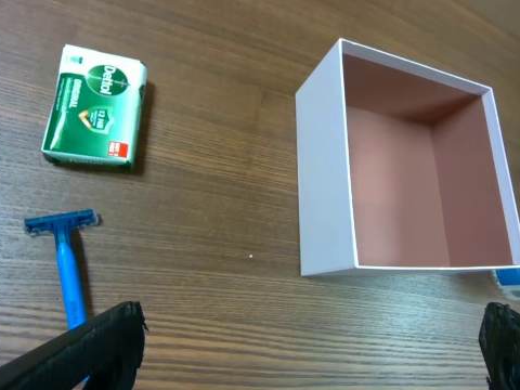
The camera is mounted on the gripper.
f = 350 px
**remaining end effector advance to the green soap box @ (x=92, y=128)?
A. 3.7 in B. 6.9 in**
B

**Please report the distance between the fingertips and the blue razor @ (x=59, y=223).
A. 4.8 in B. 8.8 in**
B

**If the end effector travels 5 in straight along where it's pointed, does it stop short of the container @ (x=407, y=210)?
A. Yes B. No**
A

